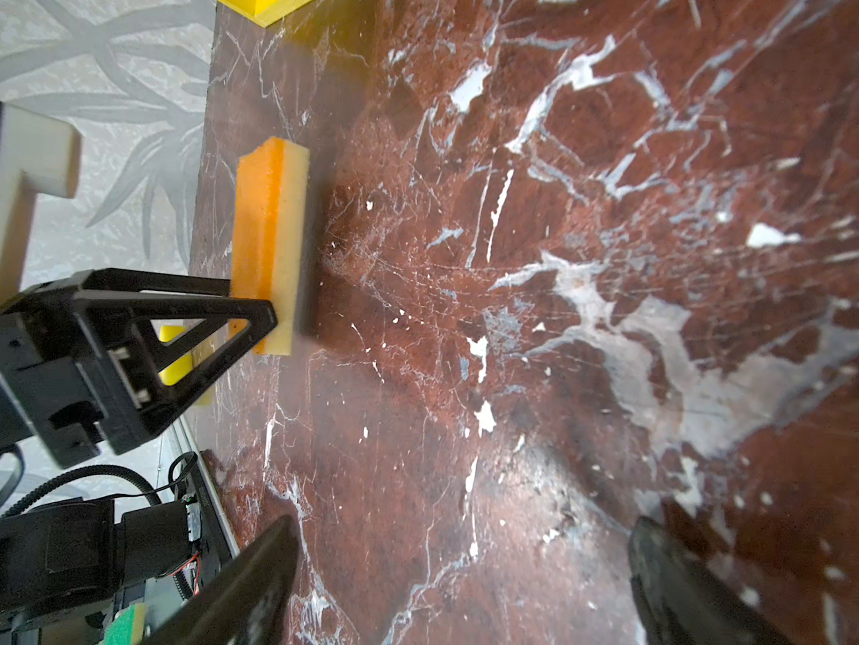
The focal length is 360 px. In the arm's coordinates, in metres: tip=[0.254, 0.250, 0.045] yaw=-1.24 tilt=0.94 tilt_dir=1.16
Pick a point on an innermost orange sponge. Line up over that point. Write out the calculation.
Innermost orange sponge: pixel (274, 169)
Going straight down, the gripper lands at: (533, 497)
Gap right in the picture ~ -0.143 m
Gap up in the picture ~ 0.145 m
Picture right, in the arm's axes = (cos(yaw), sin(yaw)) = (cos(-1.24), sin(-1.24)) = (0.325, -0.946)
Picture up, in the arm's axes = (-sin(yaw), cos(yaw)) = (0.946, 0.325)
Move = gap right * picture right + gap up * picture up = -0.143 * (0.325, -0.946) + 0.145 * (0.946, 0.325) = (0.091, 0.182) m
New position = tip + move = (0.254, 0.250) + (0.091, 0.182) = (0.345, 0.432) m
Length of the move = sqrt(0.091**2 + 0.182**2) = 0.203 m
Lined up to begin with (within 0.02 m)? 0.203 >= 0.02, so no
